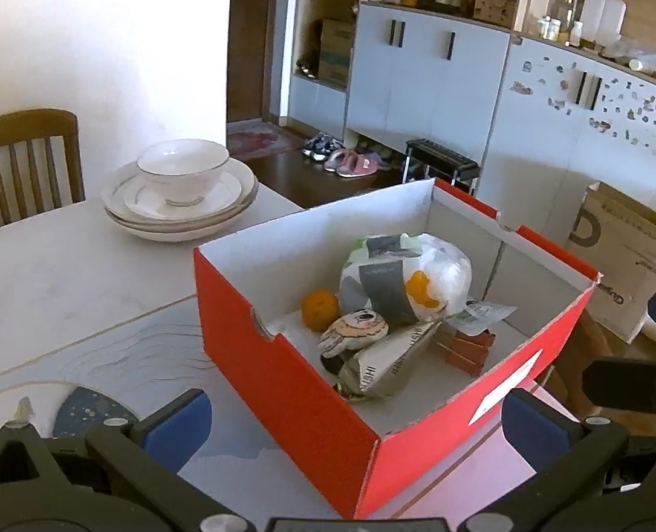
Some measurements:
Find the distance between point (122, 121) and the camera. Report lengths in inches. No need to be exact. Answer in a sentence. -> Point (122, 121) has a depth from the camera of 44 inches.
Locate the red cardboard box and estimate the distance from the camera (inches). -> (296, 390), 10 inches
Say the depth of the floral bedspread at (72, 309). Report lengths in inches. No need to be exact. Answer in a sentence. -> No floral bedspread in view, so I can't say.
